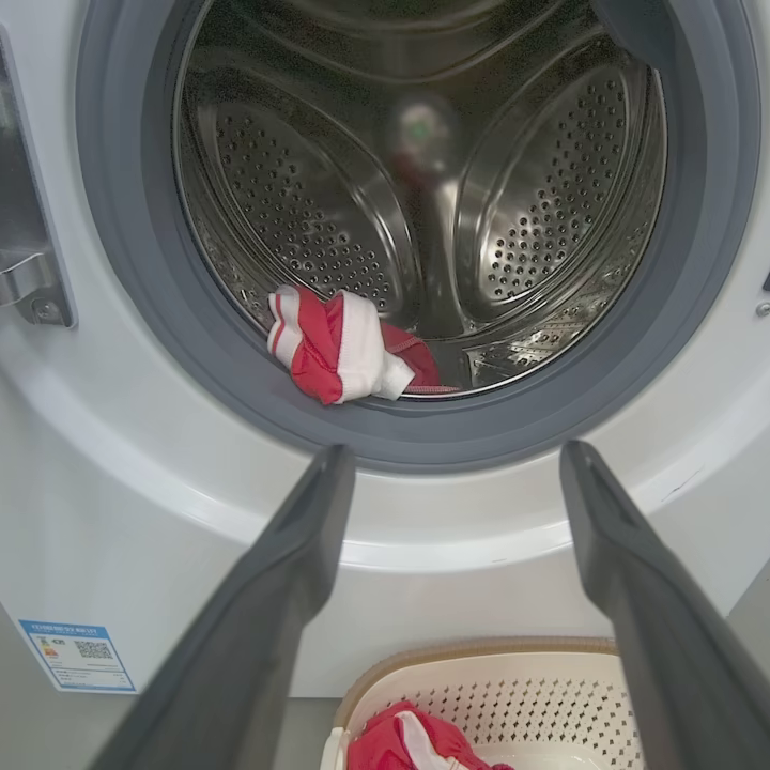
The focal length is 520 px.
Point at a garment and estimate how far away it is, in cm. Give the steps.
Pixel: (353, 356)
Edges: (356, 398), (359, 296)
Span in pixels = √((359 − 356)² + (398 − 296)²) = 102 px
True span ≈ 7.2 cm
Depth = focal length × true span / span in pixels = 520 × 7.2 / 102 = 36.7 cm
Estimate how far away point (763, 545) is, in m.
0.395
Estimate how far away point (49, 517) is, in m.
0.335
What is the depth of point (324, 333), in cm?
36.4
